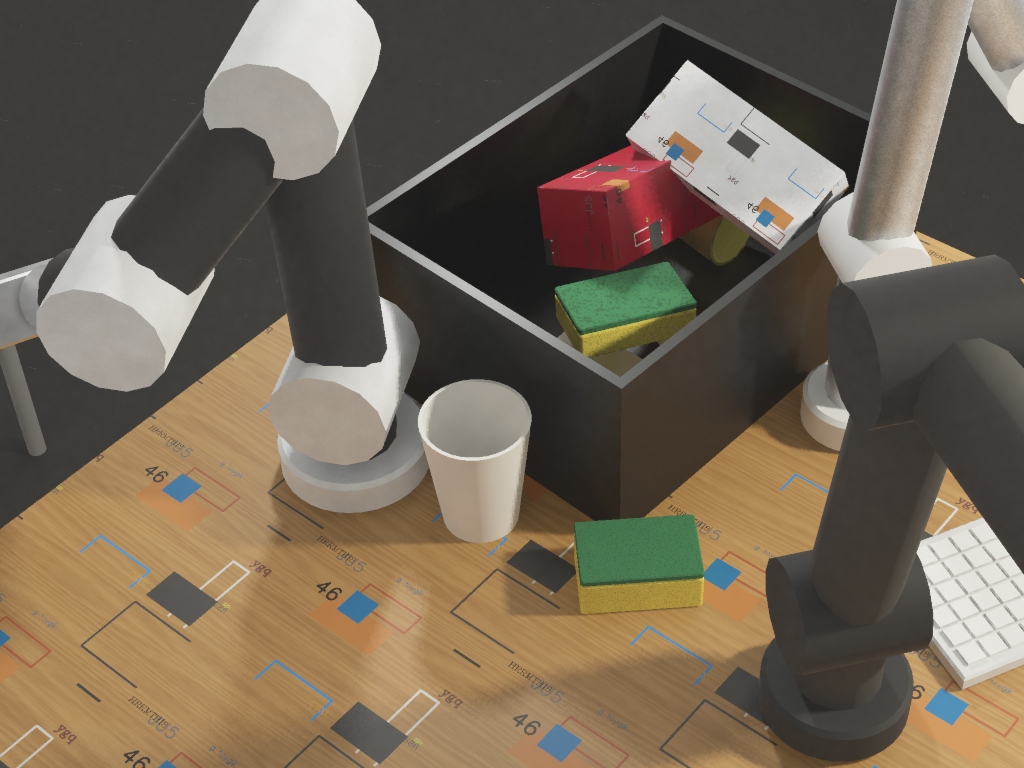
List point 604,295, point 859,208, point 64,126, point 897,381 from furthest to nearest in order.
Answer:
1. point 64,126
2. point 604,295
3. point 859,208
4. point 897,381

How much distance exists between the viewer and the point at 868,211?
1.397m

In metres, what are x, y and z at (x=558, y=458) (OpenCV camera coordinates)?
(0.038, 0.060, 1.494)

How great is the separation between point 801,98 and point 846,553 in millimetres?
585

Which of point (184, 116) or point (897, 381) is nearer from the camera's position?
point (897, 381)

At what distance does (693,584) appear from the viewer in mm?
1419

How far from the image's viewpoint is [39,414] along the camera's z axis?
9.623 feet

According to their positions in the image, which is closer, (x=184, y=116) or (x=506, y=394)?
(x=506, y=394)

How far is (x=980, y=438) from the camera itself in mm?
974

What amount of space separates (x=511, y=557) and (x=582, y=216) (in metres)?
0.287

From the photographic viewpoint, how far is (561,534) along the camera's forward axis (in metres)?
1.498

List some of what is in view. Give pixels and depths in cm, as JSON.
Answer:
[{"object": "cup", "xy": [476, 432], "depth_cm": 149.9}]

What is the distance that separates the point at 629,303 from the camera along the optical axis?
148.5 cm

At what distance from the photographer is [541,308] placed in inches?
66.50

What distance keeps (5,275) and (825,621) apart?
682 mm

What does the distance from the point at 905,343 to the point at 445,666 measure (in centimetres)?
54.1

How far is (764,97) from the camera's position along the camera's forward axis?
167.5 centimetres

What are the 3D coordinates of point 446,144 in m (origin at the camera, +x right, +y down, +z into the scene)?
(-0.121, -0.442, 3.402)
